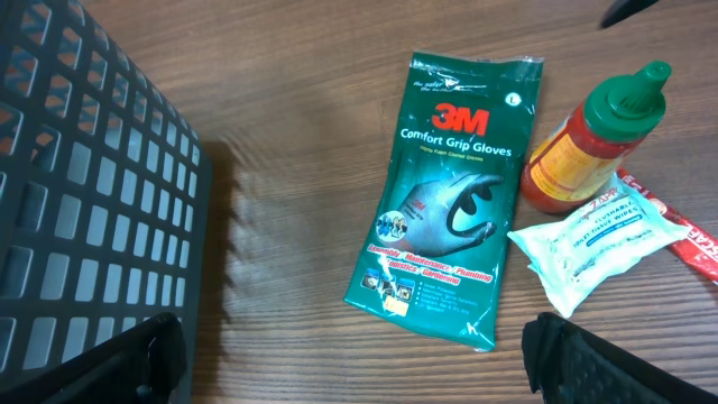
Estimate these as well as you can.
Guess how far the bottle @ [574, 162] is from the lens. (in inches)
Answer:
10.4 in.
How big a vertical shift, in the tool frame, aims the gripper at the green ribbed lid? (in inches)
Answer:
Up: 1.1 in.
The green ribbed lid sideways from the fingers: how far? (in inches)
Answer:
Right: 6.3 in.
How far is the green ribbed lid from me, looking through this camera? (in inches)
Answer:
8.6 in.
